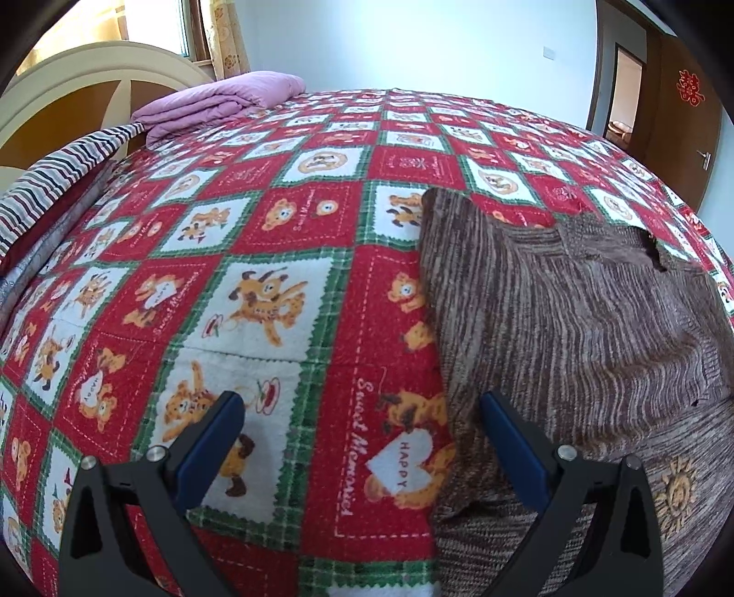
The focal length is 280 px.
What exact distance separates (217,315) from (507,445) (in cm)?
15.5

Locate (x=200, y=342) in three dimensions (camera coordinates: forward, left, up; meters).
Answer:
(0.134, 0.086, -0.016)

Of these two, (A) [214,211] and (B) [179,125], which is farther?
(B) [179,125]

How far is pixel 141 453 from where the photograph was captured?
0.092m

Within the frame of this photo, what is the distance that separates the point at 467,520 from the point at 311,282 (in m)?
0.141

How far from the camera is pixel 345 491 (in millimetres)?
89

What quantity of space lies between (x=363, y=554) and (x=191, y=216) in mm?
294

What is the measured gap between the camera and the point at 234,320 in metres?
0.143

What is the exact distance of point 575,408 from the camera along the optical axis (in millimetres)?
93

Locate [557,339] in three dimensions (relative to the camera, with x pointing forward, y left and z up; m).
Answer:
(0.115, -0.099, -0.013)

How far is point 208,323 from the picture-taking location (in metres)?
0.143

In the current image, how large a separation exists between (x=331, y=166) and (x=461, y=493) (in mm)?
288

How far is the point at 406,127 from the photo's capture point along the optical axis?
1.234 ft

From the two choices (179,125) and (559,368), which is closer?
(559,368)

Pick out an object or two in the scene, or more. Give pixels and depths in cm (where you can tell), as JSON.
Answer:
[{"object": "cream headboard", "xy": [91, 69]}, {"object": "gold sun motif", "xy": [676, 496]}, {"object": "brown striped knit garment", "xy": [574, 329], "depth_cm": 11.9}, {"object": "striped pillow", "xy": [59, 175]}, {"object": "red patchwork bedspread", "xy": [257, 239], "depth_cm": 19.3}, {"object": "folded pink blanket", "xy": [219, 103], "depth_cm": 55.6}]

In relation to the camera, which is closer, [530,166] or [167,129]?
[530,166]

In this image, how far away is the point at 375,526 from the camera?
3.14 inches

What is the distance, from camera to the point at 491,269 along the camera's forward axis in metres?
0.137
